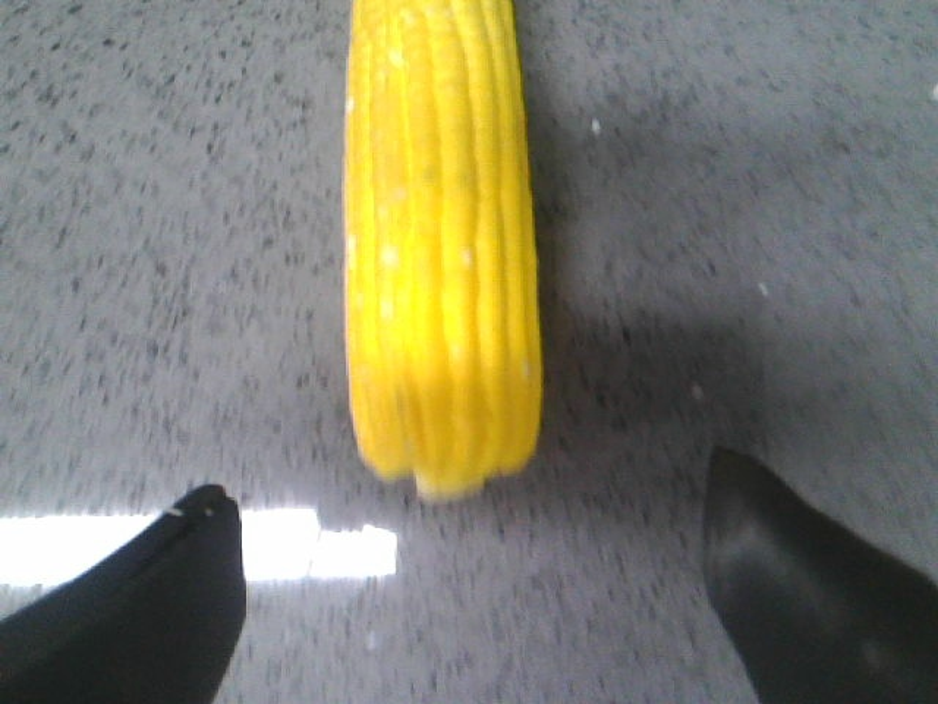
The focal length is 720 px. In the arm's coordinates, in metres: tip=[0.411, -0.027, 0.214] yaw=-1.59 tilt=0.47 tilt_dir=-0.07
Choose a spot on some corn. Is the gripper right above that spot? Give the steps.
Corn: pixel (441, 263)
Going straight down, the gripper lands at: (475, 491)
Error right in the image ~ -0.007 m
Error up in the image ~ 0.055 m
Image right, in the arm's axes = (cos(yaw), sin(yaw)) = (cos(-1.59), sin(-1.59)) = (-0.019, -1.000)
Image up, in the arm's axes = (-sin(yaw), cos(yaw)) = (1.000, -0.019)
Move = error right * image right + error up * image up = -0.007 * (-0.019, -1.000) + 0.055 * (1.000, -0.019) = (0.055, 0.006) m
Goal = tip + move = (0.411, -0.027) + (0.055, 0.006) = (0.466, -0.021) m
Length of the move = sqrt(0.055**2 + 0.006**2) = 0.055 m
Lined up (within 0.02 m)? 0.055 >= 0.02, so no
